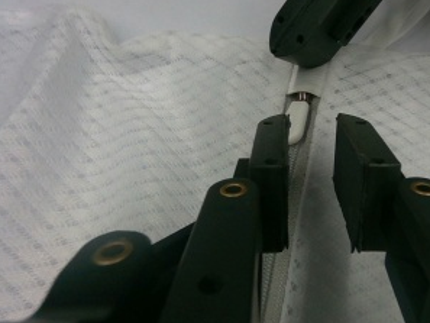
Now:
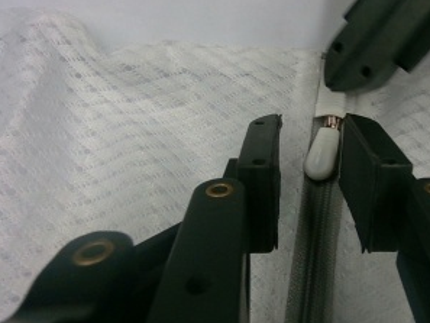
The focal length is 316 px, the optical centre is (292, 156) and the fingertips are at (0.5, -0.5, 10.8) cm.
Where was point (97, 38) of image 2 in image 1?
[113, 30]
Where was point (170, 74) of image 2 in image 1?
[171, 61]
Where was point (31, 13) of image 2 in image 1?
[63, 7]
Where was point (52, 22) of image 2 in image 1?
[78, 14]
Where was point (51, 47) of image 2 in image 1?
[73, 33]
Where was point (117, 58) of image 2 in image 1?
[127, 48]
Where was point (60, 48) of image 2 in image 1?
[80, 36]
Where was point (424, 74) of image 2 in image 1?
[391, 59]
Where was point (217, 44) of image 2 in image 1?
[211, 32]
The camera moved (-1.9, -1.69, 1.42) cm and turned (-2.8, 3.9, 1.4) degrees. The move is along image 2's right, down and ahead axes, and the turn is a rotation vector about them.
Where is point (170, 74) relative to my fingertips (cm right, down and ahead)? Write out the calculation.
Match in image 1: (171, 61)
Lens distortion: small
Corrected for the turn = (171, 61) rotated by (2.8, -3.9, -1.4) degrees = (141, 44)
Shift in y = 44 − 74 = -30 px
Pixels from centre = 44 − 156 = -112 px
Depth = (focal length × move down − pixels from centre × move ahead) / shift = (316 × (-1.69) − (-112) × 1.42) / (-30) = (-534.04 − (-159.04)) / (-30) = -375 / (-30) = 12.5 cm
Right of the camera = (x − centre x) × depth / focal length = (170 − 292) × 12.5 / 316 = -4.8 cm
Down from the camera = (y − centre y) × depth / focal length = (74 − 156) × 12.5 / 316 = -3.2 cm
Offset = (right, down, depth) − fingertips = (-4.8, -3.2, 12.5) − (0.5, -0.5, 10.8) = (-5.3, -2.7, 1.7) cm
If I closed now, would that point be between the fingertips? no
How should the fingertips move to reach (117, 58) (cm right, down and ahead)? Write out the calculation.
Match in image 1: (127, 48)
Lens distortion: small
Corrected for the turn = (127, 48) rotated by (2.8, -3.9, -1.4) degrees = (92, 30)
Shift in y = 30 − 58 = -28 px
Pixels from centre = 30 − 156 = -126 px
Depth = (focal length × move down − pixels from centre × move ahead) / shift = (316 × (-1.69) − (-126) × 1.42) / (-28) = (-534.04 − (-178.92)) / (-28) = -355.12 / (-28) = 12.7 cm
Right of the camera = (x − centre x) × depth / focal length = (117 − 292) × 12.7 / 316 = -7.0 cm
Down from the camera = (y − centre y) × depth / focal length = (58 − 156) × 12.7 / 316 = -3.9 cm
Offset = (right, down, depth) − fingertips = (-7.0, -3.9, 12.7) − (0.5, -0.5, 10.8) = (-7.5, -3.4, 1.9) cm
If I closed now, would that point be between the fingertips? no
